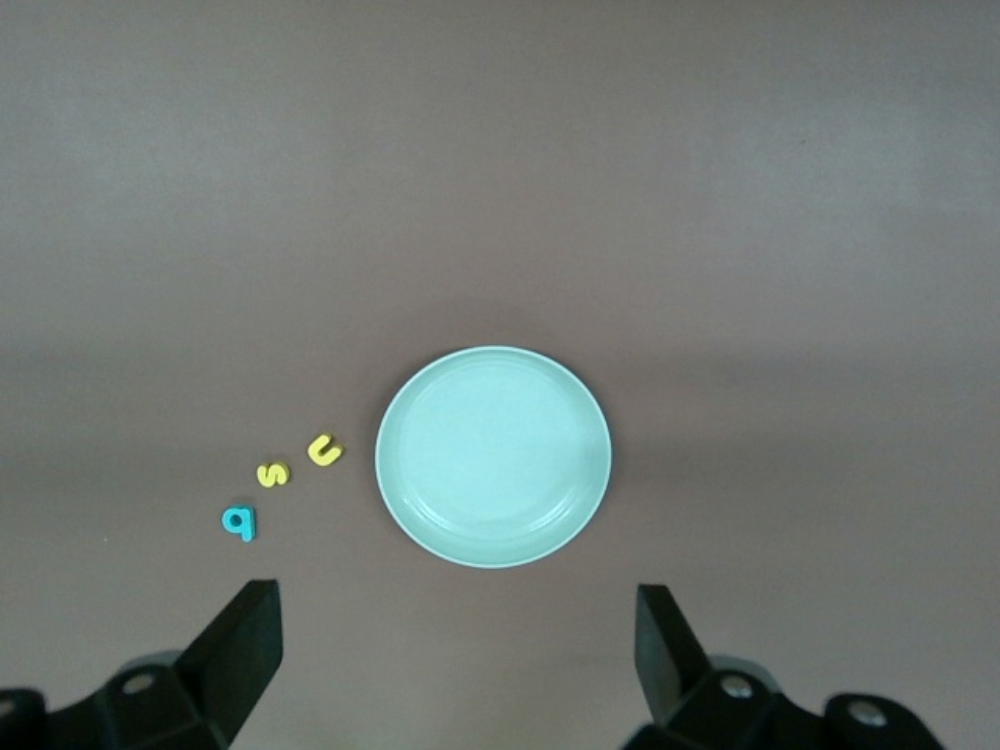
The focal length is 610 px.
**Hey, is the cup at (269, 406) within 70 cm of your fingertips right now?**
cup not visible

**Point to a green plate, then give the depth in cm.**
(492, 457), 52.9 cm

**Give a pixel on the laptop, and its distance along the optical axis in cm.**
not found

